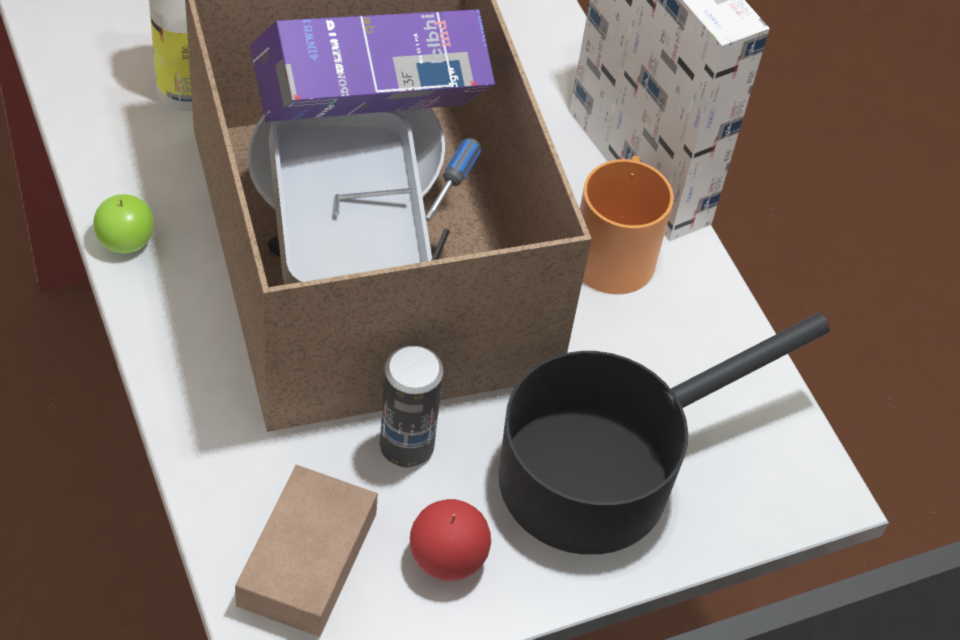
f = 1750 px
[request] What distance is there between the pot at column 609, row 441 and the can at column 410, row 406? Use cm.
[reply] 23
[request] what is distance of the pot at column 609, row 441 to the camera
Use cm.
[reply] 171
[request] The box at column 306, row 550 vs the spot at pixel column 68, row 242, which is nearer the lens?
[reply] box at column 306, row 550
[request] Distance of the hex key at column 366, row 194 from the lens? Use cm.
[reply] 167
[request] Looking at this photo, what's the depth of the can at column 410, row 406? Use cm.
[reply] 159
